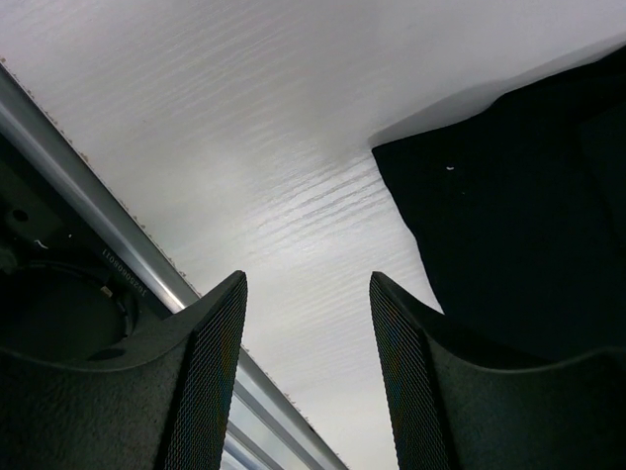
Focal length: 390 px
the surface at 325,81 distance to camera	15.8cm
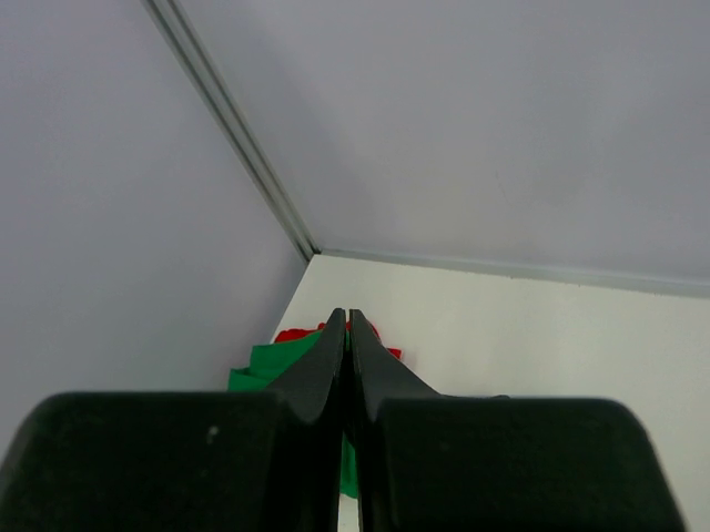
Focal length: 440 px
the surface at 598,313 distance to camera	61.1cm
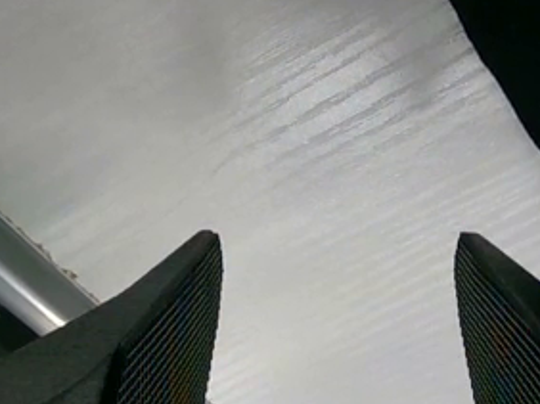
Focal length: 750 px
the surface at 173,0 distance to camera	15.2cm
